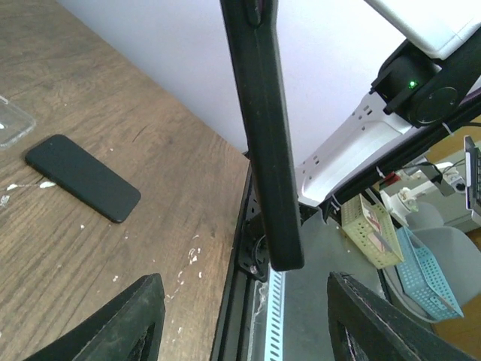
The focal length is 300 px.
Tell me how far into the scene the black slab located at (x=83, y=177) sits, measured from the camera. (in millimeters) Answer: 403 mm
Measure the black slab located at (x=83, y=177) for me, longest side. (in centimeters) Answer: 15.0 cm
